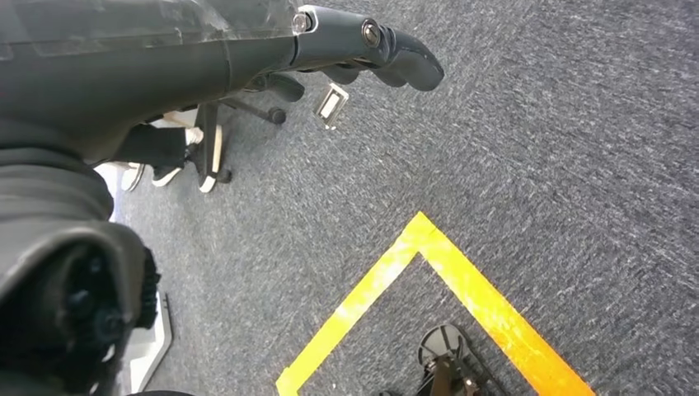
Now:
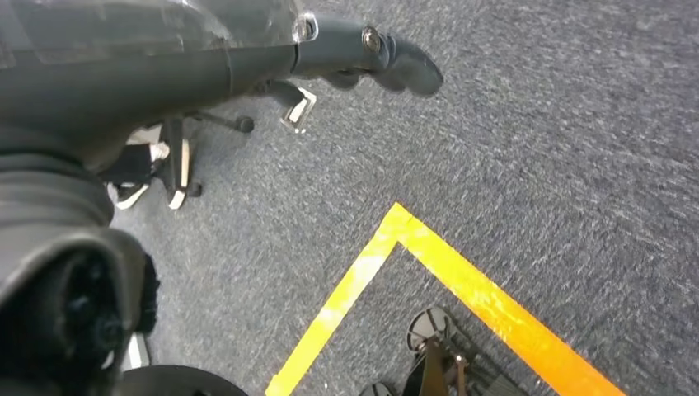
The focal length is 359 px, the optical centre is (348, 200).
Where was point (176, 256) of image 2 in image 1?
[203, 238]
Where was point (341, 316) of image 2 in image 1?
[355, 319]
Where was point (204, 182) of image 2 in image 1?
[234, 170]
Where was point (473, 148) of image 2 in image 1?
[505, 163]
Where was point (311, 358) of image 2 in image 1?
[321, 357]
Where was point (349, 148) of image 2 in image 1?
[378, 150]
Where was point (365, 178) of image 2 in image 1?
[391, 183]
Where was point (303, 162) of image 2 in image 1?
[331, 159]
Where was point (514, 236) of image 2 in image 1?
[540, 261]
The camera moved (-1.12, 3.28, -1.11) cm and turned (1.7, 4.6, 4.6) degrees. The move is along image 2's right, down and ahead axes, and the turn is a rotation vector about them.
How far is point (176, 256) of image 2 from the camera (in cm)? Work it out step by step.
Same point in image 1: (203, 238)
Lens distortion: small
Without the rotation = (203, 238) rotated by (-1.7, -4.6, -4.6) degrees = (172, 264)
Shift in y = 264 - 256 = 8 px, too small to triangulate
Depth ≈ 156.4 cm
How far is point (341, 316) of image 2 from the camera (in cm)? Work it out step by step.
Same point in image 1: (355, 319)
Lens distortion: small
Without the rotation = (355, 319) rotated by (-1.7, -4.6, -4.6) degrees = (336, 331)
Shift in y = 331 - 316 = 15 px
Pixels from centre = 331 - 200 = 131 px
Depth = (focal length × move down - pixels from centre × move ahead) / shift = (359 × 3.28 - 131 × (-1.11)) / 15 = (1177.52 - (-145.41)) / 15 = 1322.93 / 15 = 88.2 cm
